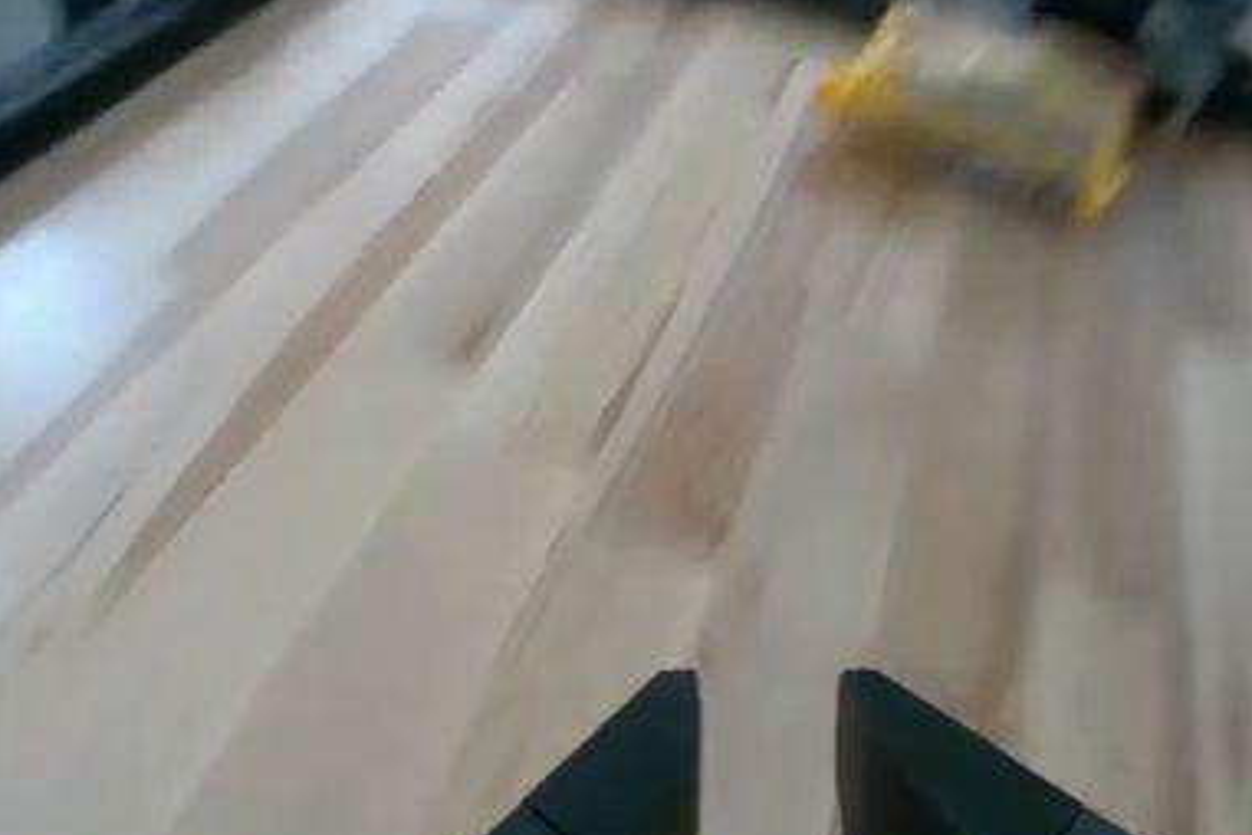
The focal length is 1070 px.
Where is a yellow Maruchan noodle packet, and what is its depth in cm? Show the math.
Pixel: (987, 90)
Edges: (872, 38), (1130, 146)
Apparent size = √((1130 − 872)² + (146 − 38)²) = 280 px
Actual size ≈ 11.8 cm
Depth = focal length × actual size / apparent size = 1070 × 11.8 / 280 = 45.1 cm
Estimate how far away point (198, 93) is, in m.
0.422
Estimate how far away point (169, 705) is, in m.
0.241
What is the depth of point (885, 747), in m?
0.087
